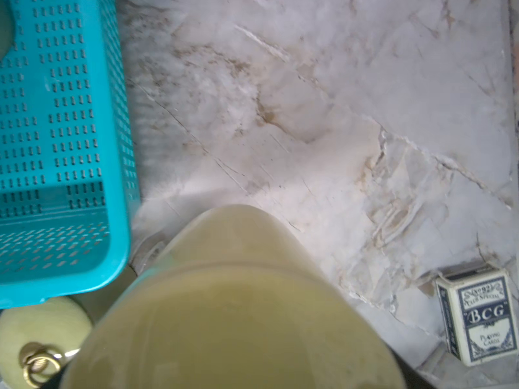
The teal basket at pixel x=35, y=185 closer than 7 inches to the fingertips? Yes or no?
no
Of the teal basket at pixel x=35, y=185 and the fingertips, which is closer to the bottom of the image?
the fingertips
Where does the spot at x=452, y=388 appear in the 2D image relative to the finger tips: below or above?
below
